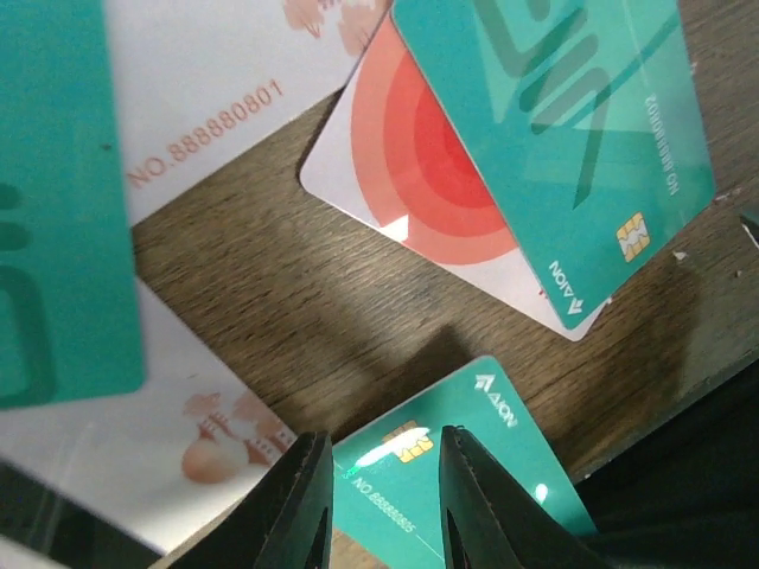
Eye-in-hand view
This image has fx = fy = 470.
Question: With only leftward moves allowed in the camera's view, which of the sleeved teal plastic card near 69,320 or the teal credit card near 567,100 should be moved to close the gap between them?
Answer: the teal credit card

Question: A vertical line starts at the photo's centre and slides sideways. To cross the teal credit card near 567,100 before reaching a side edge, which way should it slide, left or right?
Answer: right

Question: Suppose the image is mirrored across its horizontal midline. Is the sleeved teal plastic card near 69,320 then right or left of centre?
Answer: left

